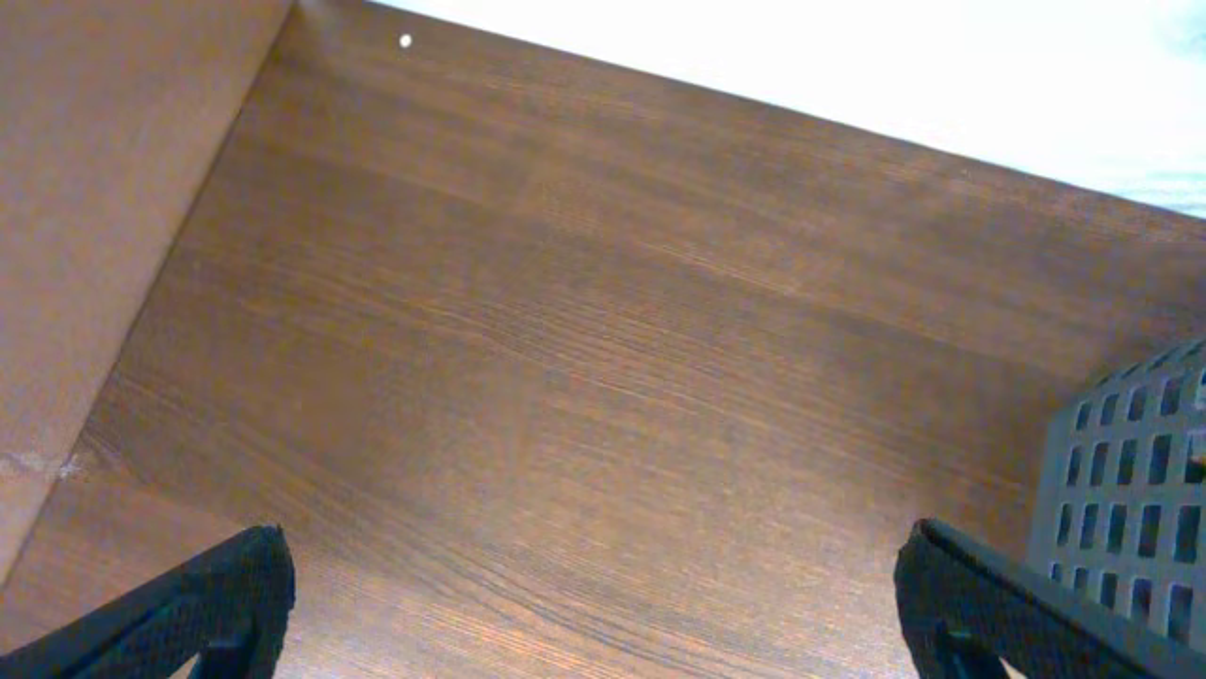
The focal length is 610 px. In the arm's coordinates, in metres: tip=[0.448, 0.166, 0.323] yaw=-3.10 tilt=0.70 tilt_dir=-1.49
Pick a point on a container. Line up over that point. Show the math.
Container: pixel (1131, 493)
Spot straight below the gripper: (621, 509)
Offset right in the picture ~ 0.260 m
Offset up in the picture ~ 0.010 m
Picture right, in the arm's axes = (cos(yaw), sin(yaw)) = (cos(-3.10), sin(-3.10)) = (-0.999, -0.042)
Picture up, in the arm's axes = (-sin(yaw), cos(yaw)) = (0.042, -0.999)
Move = offset right * picture right + offset up * picture up = 0.260 * (-0.999, -0.042) + 0.010 * (0.042, -0.999) = (-0.259, -0.021) m
New position = tip + move = (0.448, 0.166) + (-0.259, -0.021) = (0.189, 0.145) m
Distance to move = sqrt((-0.259)**2 + (-0.021)**2) = 0.260 m
Lined up before moving (within 0.02 m)? 0.260 >= 0.02, so no
